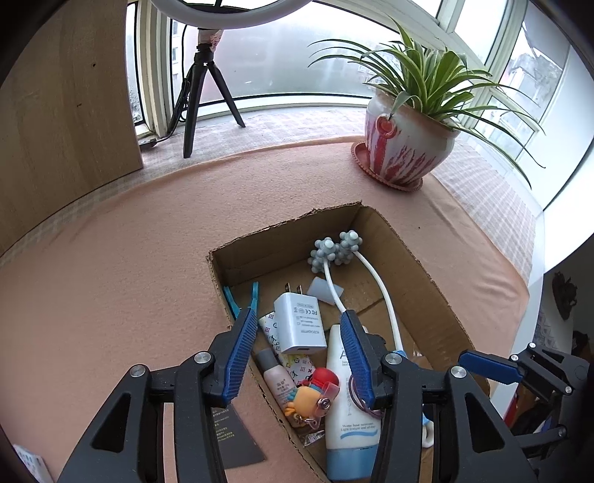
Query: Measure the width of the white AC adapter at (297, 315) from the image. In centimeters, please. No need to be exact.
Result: 4 centimeters
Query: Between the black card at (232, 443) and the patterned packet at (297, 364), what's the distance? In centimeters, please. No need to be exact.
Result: 10 centimeters
